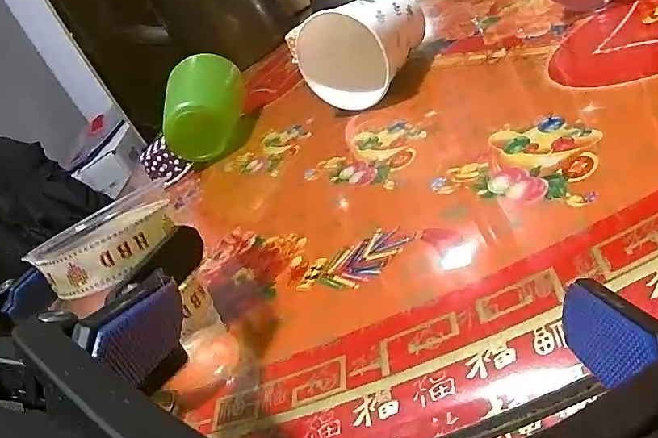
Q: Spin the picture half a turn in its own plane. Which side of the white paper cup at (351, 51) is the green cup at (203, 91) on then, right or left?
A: Right.
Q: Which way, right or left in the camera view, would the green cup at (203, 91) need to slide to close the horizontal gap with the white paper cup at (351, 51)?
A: Right.
